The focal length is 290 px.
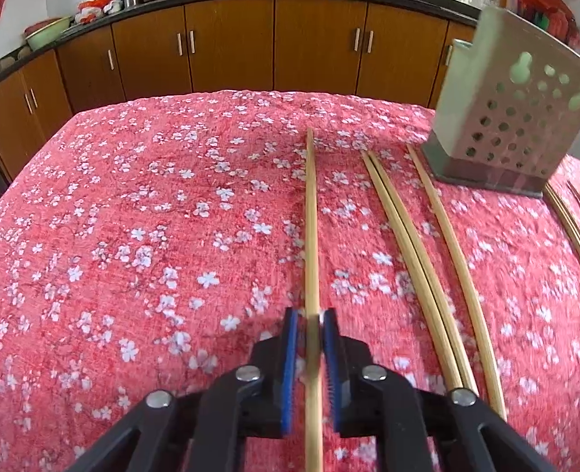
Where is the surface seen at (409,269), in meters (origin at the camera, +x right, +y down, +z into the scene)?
(0.065, 0.018, 0.149)

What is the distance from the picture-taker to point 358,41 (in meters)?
1.033

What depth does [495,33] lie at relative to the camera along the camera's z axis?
10.9 cm

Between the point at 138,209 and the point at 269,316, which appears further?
the point at 138,209

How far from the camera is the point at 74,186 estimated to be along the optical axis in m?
0.199

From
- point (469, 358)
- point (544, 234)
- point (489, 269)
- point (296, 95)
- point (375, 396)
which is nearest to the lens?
point (375, 396)

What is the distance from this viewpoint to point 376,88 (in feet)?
3.944

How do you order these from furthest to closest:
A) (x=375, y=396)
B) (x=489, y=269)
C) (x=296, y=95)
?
(x=296, y=95)
(x=489, y=269)
(x=375, y=396)

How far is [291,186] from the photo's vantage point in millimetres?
194

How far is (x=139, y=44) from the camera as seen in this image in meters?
0.992

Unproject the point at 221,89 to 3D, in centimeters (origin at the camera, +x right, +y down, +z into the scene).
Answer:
(-33.1, -68.7, 121.9)

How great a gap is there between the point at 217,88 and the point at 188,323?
4.409ft

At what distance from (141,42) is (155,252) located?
1367 millimetres

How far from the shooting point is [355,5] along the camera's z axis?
904 millimetres

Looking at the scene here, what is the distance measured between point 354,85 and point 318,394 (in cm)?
136.3

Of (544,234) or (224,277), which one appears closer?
(224,277)

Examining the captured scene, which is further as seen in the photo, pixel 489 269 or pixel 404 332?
pixel 489 269

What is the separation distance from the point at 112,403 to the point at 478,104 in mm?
273

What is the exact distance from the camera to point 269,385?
73 mm

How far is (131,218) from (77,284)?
0.189ft

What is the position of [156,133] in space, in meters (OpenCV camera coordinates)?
(-0.129, -0.098, 0.246)

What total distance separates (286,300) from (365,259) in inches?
1.95

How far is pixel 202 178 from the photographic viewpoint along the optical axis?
200 mm
